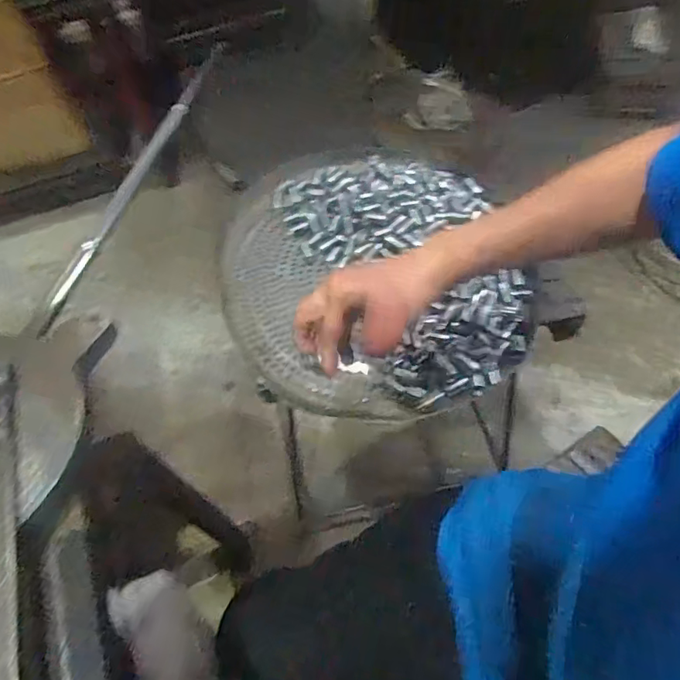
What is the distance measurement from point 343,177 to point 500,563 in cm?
48.6

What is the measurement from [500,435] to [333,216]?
0.79 metres

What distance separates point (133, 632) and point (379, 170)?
585 millimetres

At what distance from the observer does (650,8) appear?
1.595 ft

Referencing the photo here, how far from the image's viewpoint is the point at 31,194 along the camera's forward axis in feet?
5.26

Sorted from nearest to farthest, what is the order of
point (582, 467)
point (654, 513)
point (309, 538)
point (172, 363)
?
1. point (654, 513)
2. point (582, 467)
3. point (309, 538)
4. point (172, 363)

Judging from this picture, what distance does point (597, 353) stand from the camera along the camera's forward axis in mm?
1401

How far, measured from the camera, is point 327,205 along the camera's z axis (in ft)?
2.28

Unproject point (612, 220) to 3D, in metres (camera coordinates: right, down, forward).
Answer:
(0.191, -0.085, 0.373)

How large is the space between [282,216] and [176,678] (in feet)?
1.69

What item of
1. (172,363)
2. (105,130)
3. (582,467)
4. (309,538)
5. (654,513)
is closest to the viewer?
(654,513)

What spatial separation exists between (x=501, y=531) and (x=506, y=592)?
1.98 inches

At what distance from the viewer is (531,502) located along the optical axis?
1.638 feet

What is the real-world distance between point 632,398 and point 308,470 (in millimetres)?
806

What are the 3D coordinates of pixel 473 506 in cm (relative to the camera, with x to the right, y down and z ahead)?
(12.8, 15.8, 52.7)

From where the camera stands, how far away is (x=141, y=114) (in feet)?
5.70

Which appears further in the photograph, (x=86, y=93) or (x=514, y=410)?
(x=86, y=93)

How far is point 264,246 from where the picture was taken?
2.268ft

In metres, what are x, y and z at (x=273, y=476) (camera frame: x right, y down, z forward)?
(-0.161, 0.328, 1.308)

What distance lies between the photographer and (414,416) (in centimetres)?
55.6

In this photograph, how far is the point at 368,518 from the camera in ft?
4.02

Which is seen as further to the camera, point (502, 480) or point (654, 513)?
point (502, 480)

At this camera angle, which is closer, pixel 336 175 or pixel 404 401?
pixel 404 401
